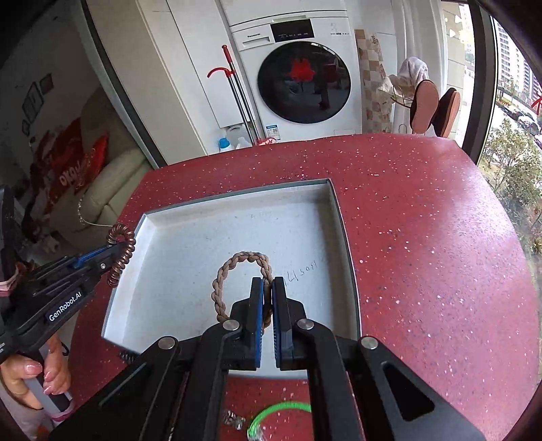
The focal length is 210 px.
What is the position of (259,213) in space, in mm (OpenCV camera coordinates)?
(-7, -24, 283)

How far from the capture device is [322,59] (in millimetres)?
754

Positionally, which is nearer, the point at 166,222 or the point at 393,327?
the point at 393,327

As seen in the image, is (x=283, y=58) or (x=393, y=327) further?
(x=283, y=58)

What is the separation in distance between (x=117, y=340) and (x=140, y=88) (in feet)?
3.344

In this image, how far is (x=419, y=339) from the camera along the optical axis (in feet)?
0.460

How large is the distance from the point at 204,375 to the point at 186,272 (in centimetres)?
22.1

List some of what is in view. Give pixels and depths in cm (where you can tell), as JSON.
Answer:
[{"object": "tan braided bracelet", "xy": [234, 263]}, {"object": "green ring", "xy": [268, 416]}, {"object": "red speckled table", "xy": [423, 237], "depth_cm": 19.9}, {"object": "coil bracelet", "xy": [127, 249]}]

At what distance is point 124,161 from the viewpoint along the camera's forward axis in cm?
89.0

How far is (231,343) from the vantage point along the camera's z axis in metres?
0.070

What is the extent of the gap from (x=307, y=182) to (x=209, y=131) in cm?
102.6

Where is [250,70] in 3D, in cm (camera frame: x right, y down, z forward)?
(-7.5, -84.7, 85.1)

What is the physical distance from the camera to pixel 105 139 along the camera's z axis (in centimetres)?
101.8

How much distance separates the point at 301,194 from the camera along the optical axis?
0.265 meters

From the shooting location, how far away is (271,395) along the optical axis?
0.150 meters

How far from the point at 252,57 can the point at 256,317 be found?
116.6cm

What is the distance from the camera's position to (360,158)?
1.007 ft

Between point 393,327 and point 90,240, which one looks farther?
point 90,240
